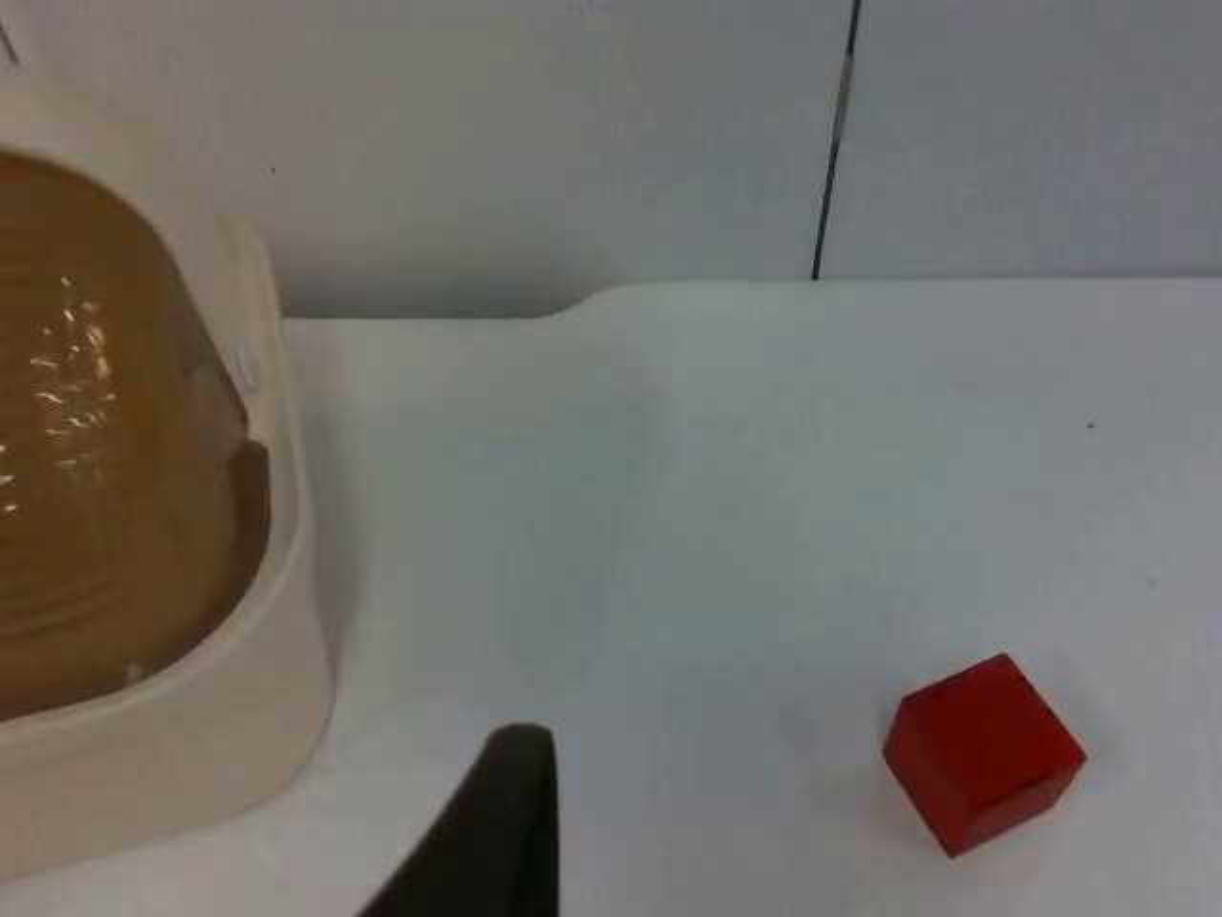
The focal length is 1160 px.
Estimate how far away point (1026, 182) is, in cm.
62.9
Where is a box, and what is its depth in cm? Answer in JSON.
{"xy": [172, 728], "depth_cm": 39.6}
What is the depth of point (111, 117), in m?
0.420
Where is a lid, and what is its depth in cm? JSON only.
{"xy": [94, 440], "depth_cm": 35.6}
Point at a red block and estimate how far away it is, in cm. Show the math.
Position in the image: (980, 751)
Edge pixels: (909, 796), (1049, 706)
Span in the image = sqrt((1049 - 909)^2 + (796 - 706)^2) = 166 px
Real span ≈ 6.6 cm
Distance = focal length * real span / span in the image = 1160 * 6.6 / 166 = 46.1 cm
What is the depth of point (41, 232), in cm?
35.1
